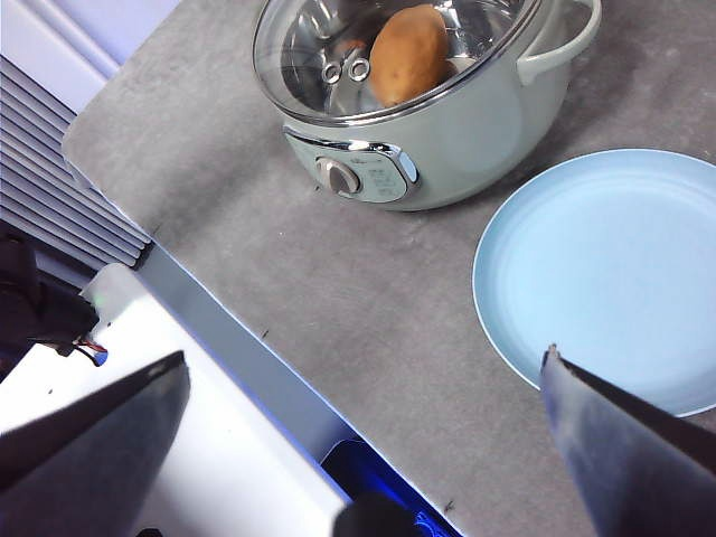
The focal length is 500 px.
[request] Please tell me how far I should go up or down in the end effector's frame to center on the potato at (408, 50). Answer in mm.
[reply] Up 87 mm.
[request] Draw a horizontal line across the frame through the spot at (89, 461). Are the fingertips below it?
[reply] No.
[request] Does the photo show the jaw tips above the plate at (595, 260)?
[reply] No.
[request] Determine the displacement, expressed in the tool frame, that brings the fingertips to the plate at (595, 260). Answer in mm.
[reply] Right 170 mm / down 59 mm / forward 236 mm.
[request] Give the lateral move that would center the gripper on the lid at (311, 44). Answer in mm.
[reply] Left 50 mm.
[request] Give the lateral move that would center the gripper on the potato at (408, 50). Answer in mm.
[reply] Right 34 mm.
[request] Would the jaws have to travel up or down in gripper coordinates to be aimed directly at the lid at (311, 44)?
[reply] Up.
